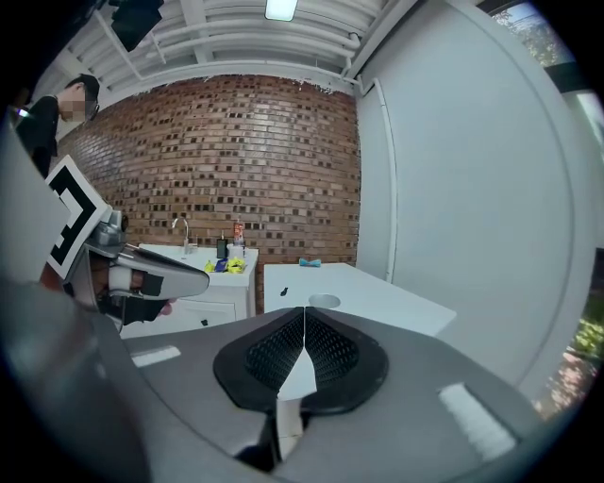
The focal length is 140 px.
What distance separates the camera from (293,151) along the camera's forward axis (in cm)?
104.0

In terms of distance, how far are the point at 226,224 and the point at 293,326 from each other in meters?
1.048

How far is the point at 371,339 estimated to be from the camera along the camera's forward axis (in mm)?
59

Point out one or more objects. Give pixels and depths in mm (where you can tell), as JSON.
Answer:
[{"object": "cup", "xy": [325, 300], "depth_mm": 332}, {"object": "white table", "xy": [401, 300], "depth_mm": 457}, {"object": "brick wall", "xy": [246, 152], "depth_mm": 955}, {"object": "sink cabinet", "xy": [209, 289]}]

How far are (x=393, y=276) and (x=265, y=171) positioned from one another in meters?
1.173

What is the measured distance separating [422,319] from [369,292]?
236 millimetres

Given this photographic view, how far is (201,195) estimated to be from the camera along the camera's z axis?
0.902 meters

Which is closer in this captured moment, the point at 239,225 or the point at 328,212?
the point at 239,225

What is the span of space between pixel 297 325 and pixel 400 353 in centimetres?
6.9

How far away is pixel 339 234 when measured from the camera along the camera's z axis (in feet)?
3.880

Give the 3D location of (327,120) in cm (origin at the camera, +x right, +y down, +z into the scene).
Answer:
(21.7, -108.4, 108.7)

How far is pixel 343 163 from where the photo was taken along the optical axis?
45.35 inches

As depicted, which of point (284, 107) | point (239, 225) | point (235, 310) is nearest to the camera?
point (235, 310)

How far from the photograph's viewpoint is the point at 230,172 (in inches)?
37.01

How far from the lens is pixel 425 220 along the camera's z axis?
2.051 ft

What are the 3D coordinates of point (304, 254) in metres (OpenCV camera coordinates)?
(0.007, 0.136, 1.123)

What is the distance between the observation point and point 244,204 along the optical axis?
984 millimetres

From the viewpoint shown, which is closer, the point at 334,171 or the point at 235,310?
the point at 235,310
